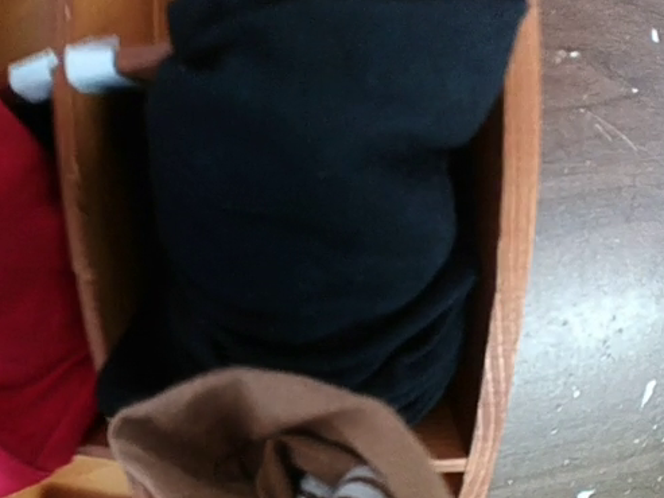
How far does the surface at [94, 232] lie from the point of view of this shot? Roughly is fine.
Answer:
8 cm
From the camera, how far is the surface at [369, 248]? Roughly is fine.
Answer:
7 cm
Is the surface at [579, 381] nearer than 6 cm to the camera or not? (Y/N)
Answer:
N
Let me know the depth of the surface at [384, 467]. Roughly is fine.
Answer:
6 cm
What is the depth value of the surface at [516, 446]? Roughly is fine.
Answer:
15 cm
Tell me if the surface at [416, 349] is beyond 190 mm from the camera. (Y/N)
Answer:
N
